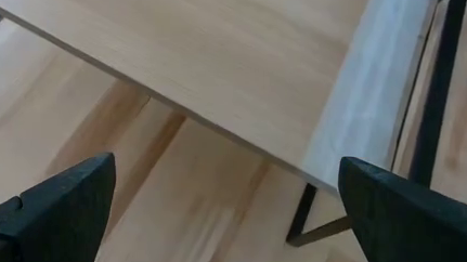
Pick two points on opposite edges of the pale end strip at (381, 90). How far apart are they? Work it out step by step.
True size ≈ 4.7 cm
Edges: (340, 74), (407, 101)
Size in pixels = √((407 - 340)² + (101 - 74)²) = 72 px
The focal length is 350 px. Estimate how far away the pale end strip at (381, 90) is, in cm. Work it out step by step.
Distance from the camera = focal length · true size / size in pixels = 350 · 4.7 / 72 = 22.8 cm
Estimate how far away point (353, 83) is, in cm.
23.1
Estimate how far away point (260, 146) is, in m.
0.21
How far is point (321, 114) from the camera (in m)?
0.22
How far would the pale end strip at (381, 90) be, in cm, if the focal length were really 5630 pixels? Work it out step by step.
Distance from the camera = focal length · true size / size in pixels = 5630 · 4.7 / 72 = 367.5 cm
